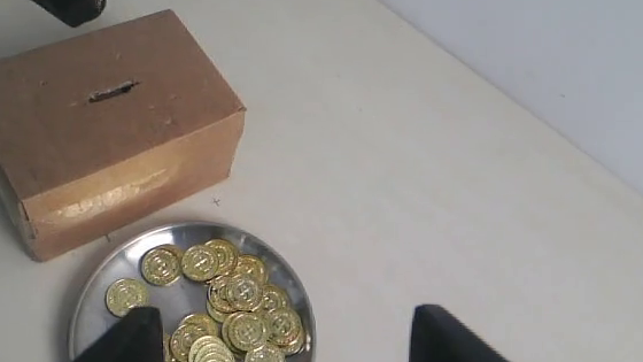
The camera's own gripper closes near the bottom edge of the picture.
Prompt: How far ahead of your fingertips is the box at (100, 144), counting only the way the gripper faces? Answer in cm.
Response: It's 32.5 centimetres.

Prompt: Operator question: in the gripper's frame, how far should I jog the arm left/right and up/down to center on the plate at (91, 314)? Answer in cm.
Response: Shift 15.6 centimetres to the left and 18.6 centimetres down.

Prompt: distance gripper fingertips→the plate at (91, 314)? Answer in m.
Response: Something like 0.389 metres.

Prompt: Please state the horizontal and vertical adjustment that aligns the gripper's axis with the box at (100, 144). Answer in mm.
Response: In the gripper's own frame, pointing the fingers straight at the box at (100, 144) calls for a shift of 139 millimetres to the left and 46 millimetres down.

